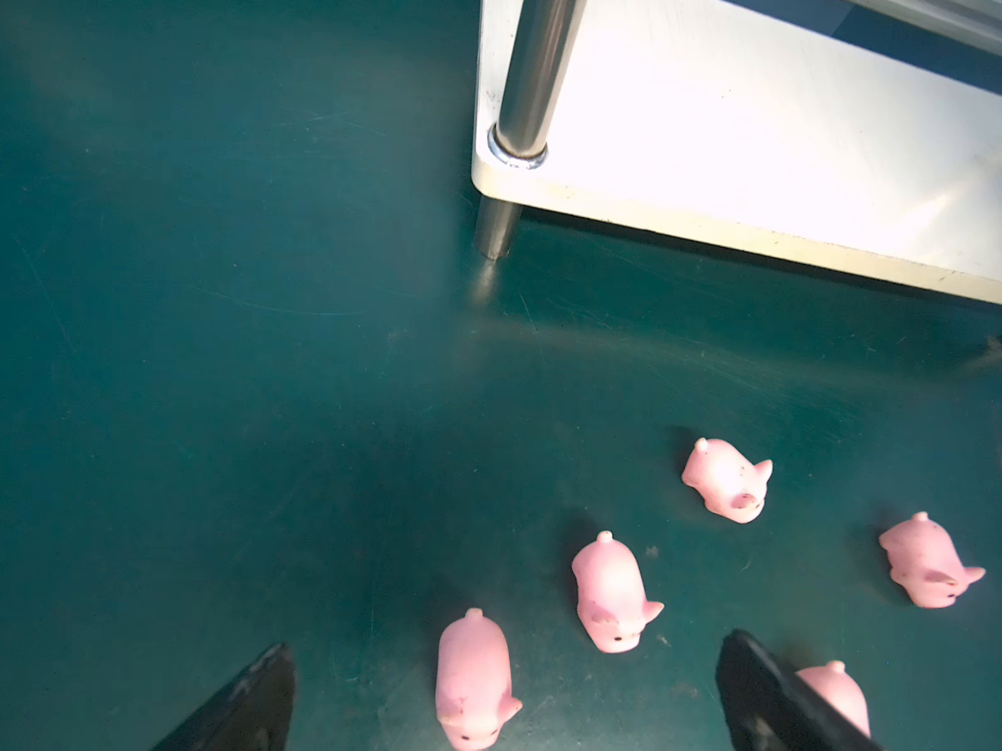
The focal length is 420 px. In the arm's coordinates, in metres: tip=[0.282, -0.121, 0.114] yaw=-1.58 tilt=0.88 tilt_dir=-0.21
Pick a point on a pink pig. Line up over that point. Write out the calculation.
Pink pig: pixel (477, 705)
Going straight down, the gripper lands at: (450, 630)
Gap right in the image ≈ 0.011 m
Gap up in the image ≈ -0.024 m
Image right, in the arm's axes = (cos(yaw), sin(yaw)) = (cos(-1.58), sin(-1.58)) = (-0.009, -1.000)
Image up, in the arm's axes = (-sin(yaw), cos(yaw)) = (1.000, -0.009)
Move = gap right · image right + gap up · image up = 0.011 · (-0.009, -1.000) + (-0.024) · (1.000, -0.009) = (-0.024, -0.011) m
New position = tip + move = (0.282, -0.121) + (-0.024, -0.011) = (0.258, -0.132) m
Length of the move = √((-0.024)² + (-0.011)²) = 0.026 m
Lined up before the move (within 0.02 m)? 0.026 ≥ 0.02, so no
